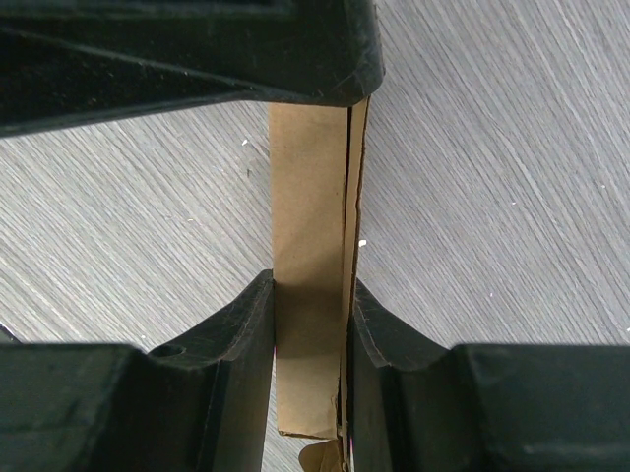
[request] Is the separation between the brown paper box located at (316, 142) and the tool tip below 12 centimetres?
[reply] yes
